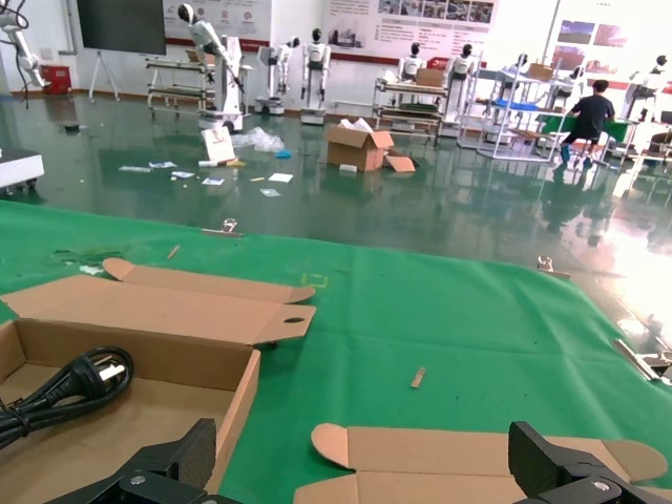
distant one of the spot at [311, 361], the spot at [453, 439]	The spot at [311, 361].
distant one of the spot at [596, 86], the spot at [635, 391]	The spot at [596, 86].
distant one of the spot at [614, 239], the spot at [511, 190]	The spot at [511, 190].
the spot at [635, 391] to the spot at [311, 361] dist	0.36 metres.
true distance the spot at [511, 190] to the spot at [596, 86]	1.92 metres.
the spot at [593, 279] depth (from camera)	2.54 metres.
